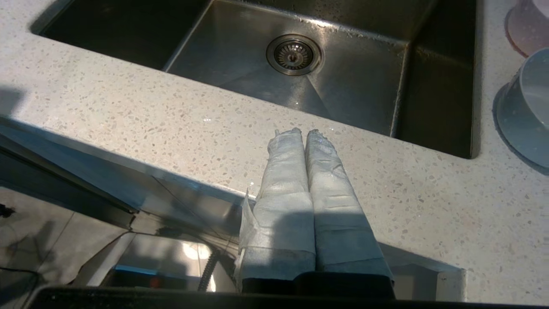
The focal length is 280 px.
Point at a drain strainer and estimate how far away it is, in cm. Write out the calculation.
Location: (292, 49)
Edge pixels: (266, 54), (320, 54)
Size in pixels = 320 - 266 = 54 px
Actual size ≈ 12.1 cm
Distance from the camera = focal length * actual size / size in pixels = 280 * 12.1 / 54 = 62.7 cm
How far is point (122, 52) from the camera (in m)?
0.467
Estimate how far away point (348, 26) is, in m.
0.647
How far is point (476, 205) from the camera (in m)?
0.240
